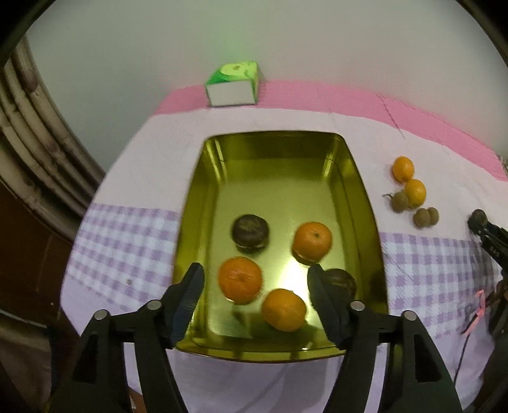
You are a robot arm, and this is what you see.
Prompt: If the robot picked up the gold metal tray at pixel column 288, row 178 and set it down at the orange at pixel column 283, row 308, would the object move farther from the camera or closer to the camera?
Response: closer

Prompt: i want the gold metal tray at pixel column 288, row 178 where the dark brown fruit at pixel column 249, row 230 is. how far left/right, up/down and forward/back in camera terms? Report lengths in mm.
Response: left: 47 mm, then down: 61 mm, then back: 56 mm

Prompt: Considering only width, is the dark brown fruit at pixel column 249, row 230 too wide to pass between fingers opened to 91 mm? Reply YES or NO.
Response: NO

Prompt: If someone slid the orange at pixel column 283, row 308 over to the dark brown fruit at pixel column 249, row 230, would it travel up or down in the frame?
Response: up

